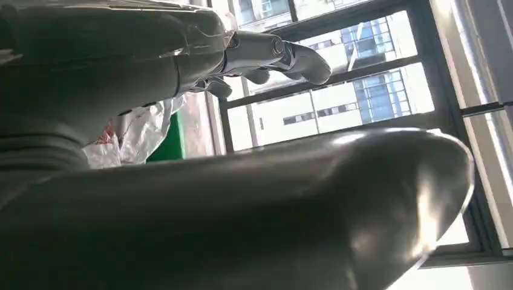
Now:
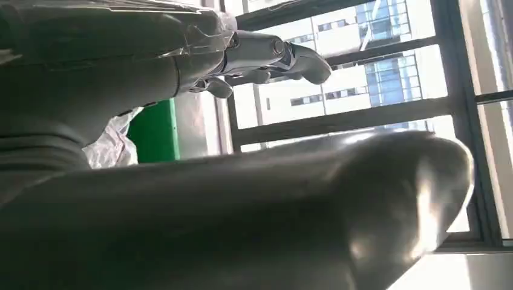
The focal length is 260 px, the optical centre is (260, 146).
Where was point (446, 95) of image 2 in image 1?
[432, 109]
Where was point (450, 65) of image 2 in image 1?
[434, 80]
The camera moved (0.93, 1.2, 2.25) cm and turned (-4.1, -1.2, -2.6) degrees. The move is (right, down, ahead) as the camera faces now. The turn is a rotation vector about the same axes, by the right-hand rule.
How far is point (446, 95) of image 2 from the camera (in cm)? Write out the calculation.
Same point in image 1: (432, 109)
Lens distortion: small
Corrected for the turn = (432, 109) rotated by (4.1, 1.2, 2.6) degrees = (444, 97)
Parallax in x = 444 − 446 = -2 px, too small to triangulate
Depth by eye ≈ 171.9 cm
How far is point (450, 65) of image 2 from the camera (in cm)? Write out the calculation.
Same point in image 1: (434, 80)
Lens distortion: small
Corrected for the turn = (434, 80) rotated by (4.1, 1.2, 2.6) degrees = (449, 67)
Parallax in y = 67 − 65 = 2 px, too small to triangulate
Depth by eye ≈ 170.1 cm
